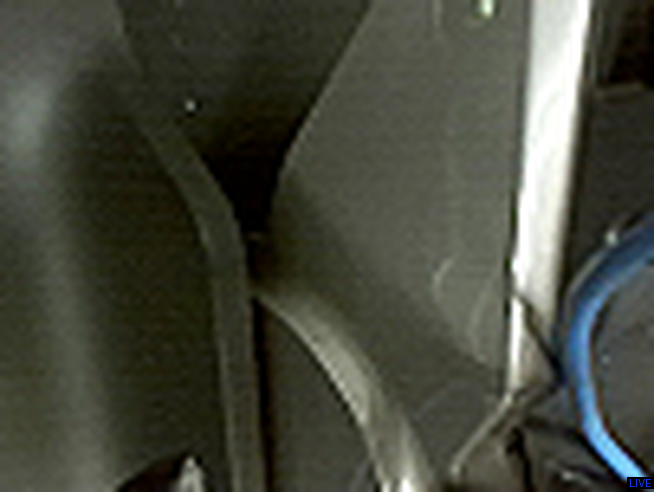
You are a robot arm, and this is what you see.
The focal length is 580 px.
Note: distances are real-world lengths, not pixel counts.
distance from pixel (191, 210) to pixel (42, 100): 54 millimetres.
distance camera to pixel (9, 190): 145 millimetres.
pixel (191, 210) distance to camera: 136 millimetres.
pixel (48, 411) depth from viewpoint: 156 millimetres.
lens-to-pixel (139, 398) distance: 160 millimetres.
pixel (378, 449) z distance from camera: 131 millimetres.
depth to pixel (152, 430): 162 millimetres.
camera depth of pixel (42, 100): 147 millimetres.
